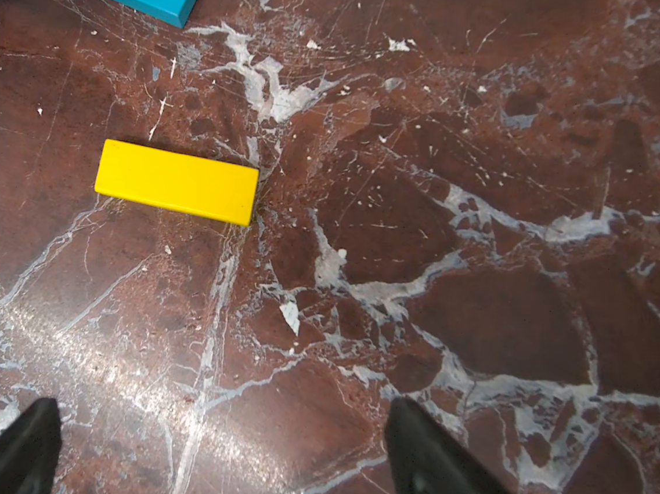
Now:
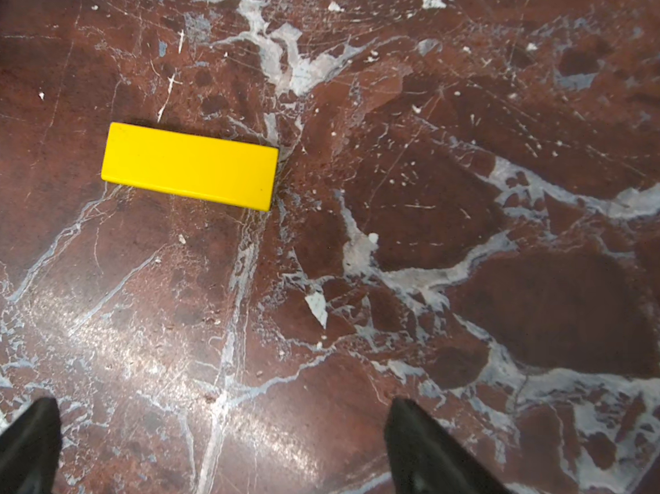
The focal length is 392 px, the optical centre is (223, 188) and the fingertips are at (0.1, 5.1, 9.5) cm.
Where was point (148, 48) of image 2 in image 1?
[142, 73]
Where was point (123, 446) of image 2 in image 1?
[104, 445]
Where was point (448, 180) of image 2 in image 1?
[409, 203]
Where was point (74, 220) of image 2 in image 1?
[66, 229]
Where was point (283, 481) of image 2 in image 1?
[255, 478]
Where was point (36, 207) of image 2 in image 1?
[30, 215]
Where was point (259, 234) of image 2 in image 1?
[239, 247]
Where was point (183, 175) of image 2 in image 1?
[171, 190]
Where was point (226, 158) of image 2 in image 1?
[211, 176]
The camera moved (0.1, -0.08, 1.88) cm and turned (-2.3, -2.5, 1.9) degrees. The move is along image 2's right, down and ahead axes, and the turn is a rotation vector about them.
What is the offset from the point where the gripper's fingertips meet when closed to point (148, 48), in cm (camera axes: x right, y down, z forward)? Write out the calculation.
Same point in image 1: (142, 73)
Lens distortion: small, but non-square pixels can throw off triangulation
Depth by eye ≈ 22.8 cm
Right of the camera ≈ -4.3 cm
Down from the camera ≈ -7.6 cm
From the fingertips = (right, down, depth) − fingertips = (-4.3, -7.6, 22.8) − (0.1, 5.1, 9.5) = (-4.4, -12.7, 13.3) cm
Would closing now pinch that exact spot? no
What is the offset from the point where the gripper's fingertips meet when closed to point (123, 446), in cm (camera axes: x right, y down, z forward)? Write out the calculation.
Same point in image 1: (104, 445)
Lens distortion: small
With the camera's turn undone = (104, 445) rotated by (2.3, 2.5, -1.9) degrees = (133, 424)
Parallax in y = 424 − 446 = -22 px
Pixels from centre = 424 − 188 = 236 px
Depth = (focal length × move down − pixels from centre × move ahead) ÷ parallax = (392 × (-0.08) − 236 × 1.88) ÷ (-22) = (-31.36 − 443.68) ÷ (-22) = -475.04 ÷ (-22) = 21.6 cm
Right of the camera ≈ -5.5 cm
Down from the camera ≈ 13.3 cm
From the fingertips = (right, down, depth) − fingertips = (-5.5, 13.3, 21.6) − (0.1, 5.1, 9.5) = (-5.6, 8.2, 12.1) cm
Would closing now pinch that exact spot? no
